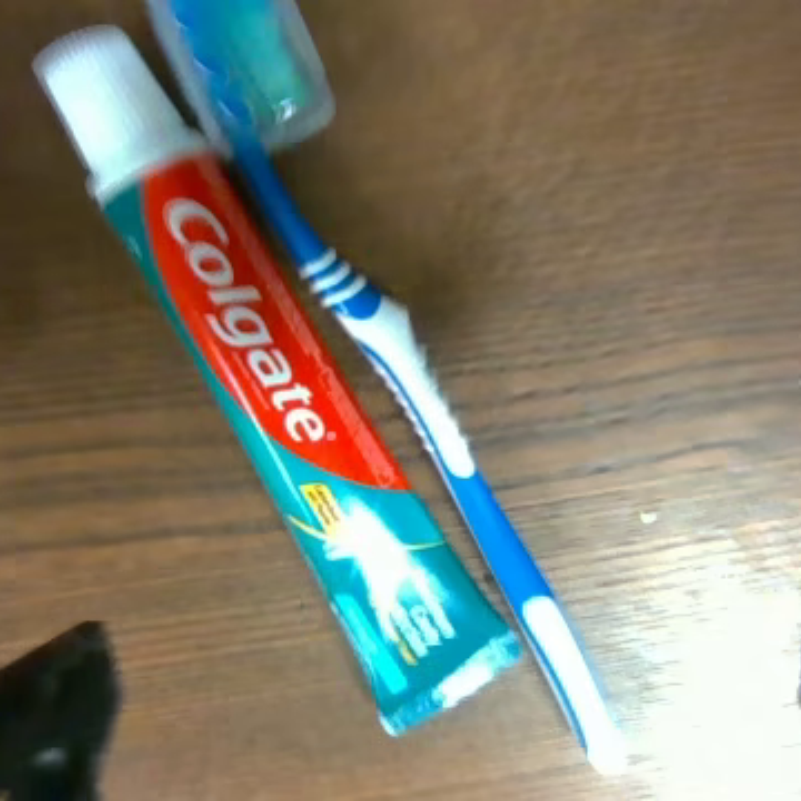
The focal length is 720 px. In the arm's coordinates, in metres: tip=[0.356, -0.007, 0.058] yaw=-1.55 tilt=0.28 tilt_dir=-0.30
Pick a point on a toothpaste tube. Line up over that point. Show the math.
Toothpaste tube: at (430, 635)
Spot straight below the gripper: (414, 533)
Offset right in the picture ~ 0.004 m
Offset up in the picture ~ -0.023 m
Picture right, in the arm's axes = (cos(yaw), sin(yaw)) = (cos(-1.55), sin(-1.55)) = (0.021, -1.000)
Picture up, in the arm's axes = (-sin(yaw), cos(yaw)) = (1.000, 0.021)
Move = offset right * picture right + offset up * picture up = 0.004 * (0.021, -1.000) + (-0.023) * (1.000, 0.021) = (-0.023, -0.004) m
New position = tip + move = (0.356, -0.007) + (-0.023, -0.004) = (0.333, -0.011) m
Length of the move = sqrt((-0.023)**2 + (-0.004)**2) = 0.023 m
Lined up already (within 0.02 m)? 0.023 >= 0.02, so no
